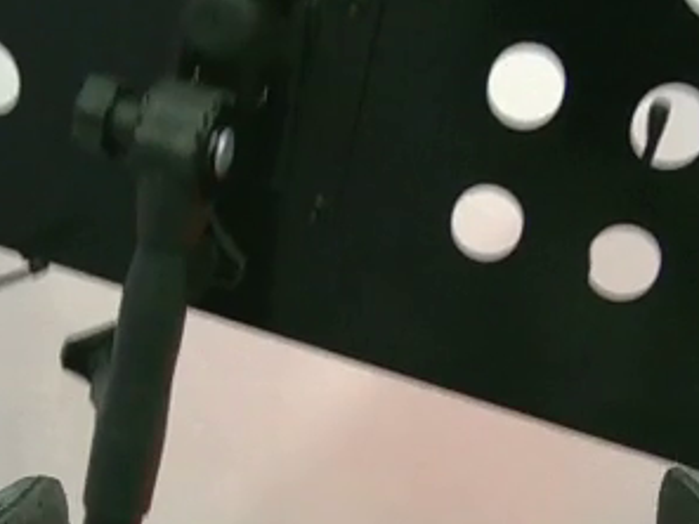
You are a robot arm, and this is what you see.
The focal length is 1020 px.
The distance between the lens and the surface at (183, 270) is 30.4cm.
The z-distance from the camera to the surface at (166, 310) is 30.4cm.
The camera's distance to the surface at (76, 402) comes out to 76.1cm.
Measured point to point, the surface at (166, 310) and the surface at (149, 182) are 3.9cm apart.
